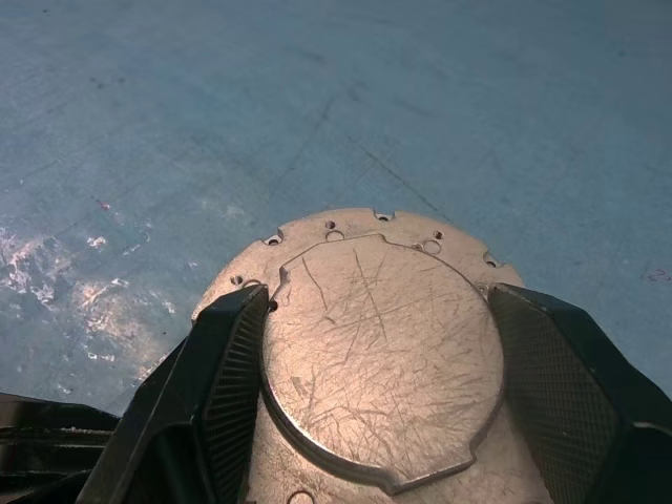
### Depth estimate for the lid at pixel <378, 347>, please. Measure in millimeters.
Approx. 92 millimeters

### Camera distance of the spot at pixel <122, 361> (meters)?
Approx. 0.135 meters

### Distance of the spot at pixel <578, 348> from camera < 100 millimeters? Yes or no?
Yes

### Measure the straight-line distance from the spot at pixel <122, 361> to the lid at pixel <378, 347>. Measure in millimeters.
Approx. 91 millimeters

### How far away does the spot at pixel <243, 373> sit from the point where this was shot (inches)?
Approx. 3.1 inches

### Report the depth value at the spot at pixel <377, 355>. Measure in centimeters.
Approx. 9.1 centimeters

